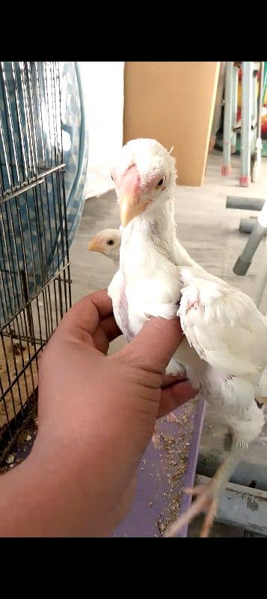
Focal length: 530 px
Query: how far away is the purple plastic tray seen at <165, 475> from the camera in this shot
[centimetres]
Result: It's about 61.1 centimetres away.
